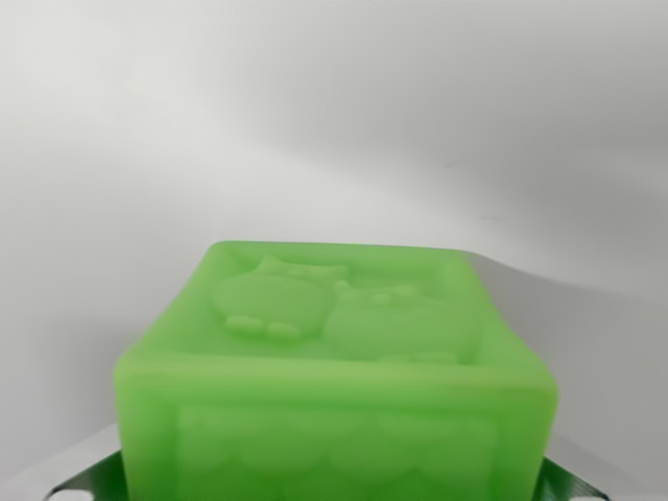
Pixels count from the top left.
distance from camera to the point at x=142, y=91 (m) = 0.103
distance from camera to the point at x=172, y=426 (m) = 0.070
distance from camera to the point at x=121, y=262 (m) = 0.113
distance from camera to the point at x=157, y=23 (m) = 0.099
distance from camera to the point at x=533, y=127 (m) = 0.104
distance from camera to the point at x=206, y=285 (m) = 0.087
